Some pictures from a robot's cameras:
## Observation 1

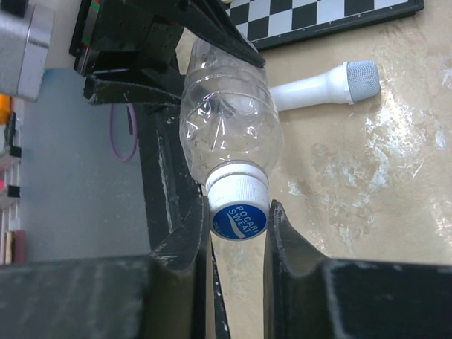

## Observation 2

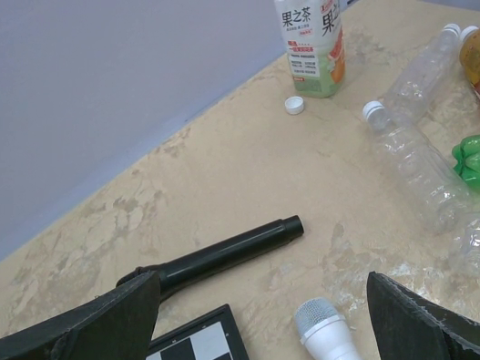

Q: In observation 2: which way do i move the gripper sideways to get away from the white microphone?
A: Left.
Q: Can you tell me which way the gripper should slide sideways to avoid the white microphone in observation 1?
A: Left.
